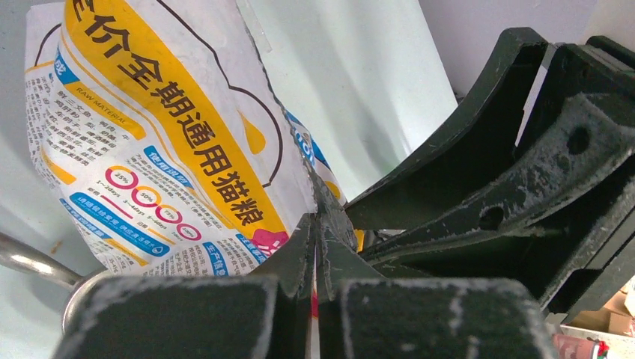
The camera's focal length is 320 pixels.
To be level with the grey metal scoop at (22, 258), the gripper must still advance 0.034 m.
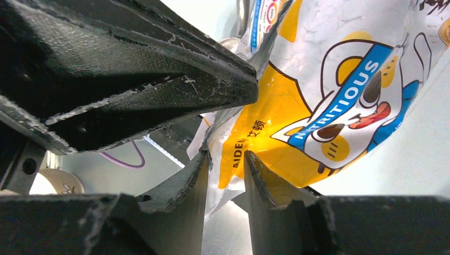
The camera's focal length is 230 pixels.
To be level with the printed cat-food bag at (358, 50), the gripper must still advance 0.039 m.
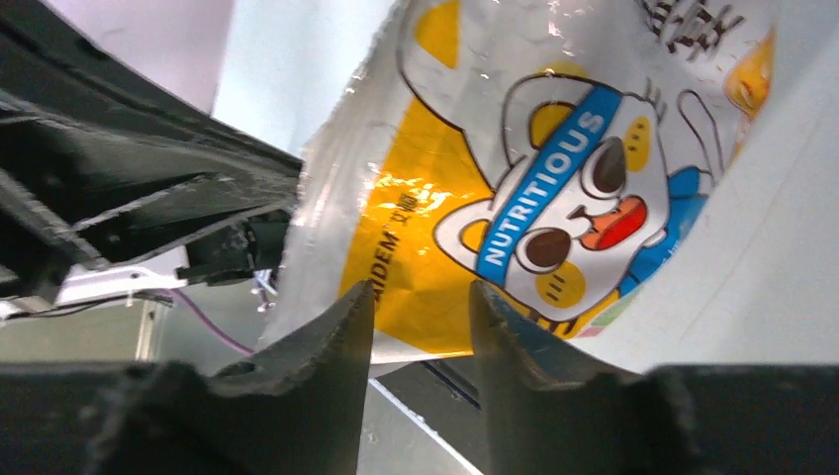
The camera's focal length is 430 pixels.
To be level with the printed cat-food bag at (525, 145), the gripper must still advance 0.051 m.
